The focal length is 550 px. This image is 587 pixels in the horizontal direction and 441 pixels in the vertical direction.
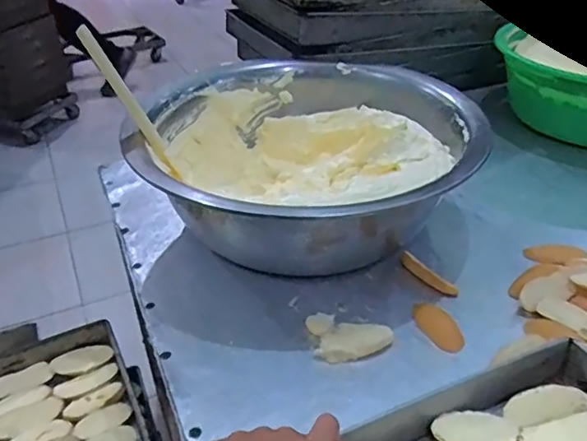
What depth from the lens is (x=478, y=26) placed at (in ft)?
3.637

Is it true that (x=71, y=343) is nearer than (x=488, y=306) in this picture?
No

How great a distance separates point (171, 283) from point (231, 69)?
373 millimetres

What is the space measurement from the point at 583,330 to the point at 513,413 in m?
0.159

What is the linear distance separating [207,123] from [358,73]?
262 mm

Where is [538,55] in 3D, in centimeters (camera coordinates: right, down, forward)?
(46.9, -31.5, 105.8)

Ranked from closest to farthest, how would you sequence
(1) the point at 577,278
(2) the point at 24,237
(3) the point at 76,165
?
(1) the point at 577,278
(2) the point at 24,237
(3) the point at 76,165

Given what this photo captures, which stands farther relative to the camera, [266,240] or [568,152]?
[568,152]

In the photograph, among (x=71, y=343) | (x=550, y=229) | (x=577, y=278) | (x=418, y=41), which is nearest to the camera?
(x=577, y=278)

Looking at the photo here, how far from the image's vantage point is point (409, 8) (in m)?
1.048

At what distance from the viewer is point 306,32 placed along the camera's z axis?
98.7cm

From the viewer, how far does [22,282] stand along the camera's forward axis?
161.9cm

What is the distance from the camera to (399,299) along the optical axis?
676mm

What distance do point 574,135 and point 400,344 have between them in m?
0.577

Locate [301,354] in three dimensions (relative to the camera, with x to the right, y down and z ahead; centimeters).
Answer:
(0.9, 14.6, 60.7)

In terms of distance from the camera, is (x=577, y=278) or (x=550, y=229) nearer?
(x=577, y=278)

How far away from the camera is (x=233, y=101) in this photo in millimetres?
906

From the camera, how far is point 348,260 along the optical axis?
0.694 meters

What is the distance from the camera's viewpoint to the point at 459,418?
1.701 feet

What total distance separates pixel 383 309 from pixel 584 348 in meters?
0.215

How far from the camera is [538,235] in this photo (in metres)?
0.770

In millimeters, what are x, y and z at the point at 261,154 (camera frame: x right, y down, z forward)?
(-55, -112, 940)

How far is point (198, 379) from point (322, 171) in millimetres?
324
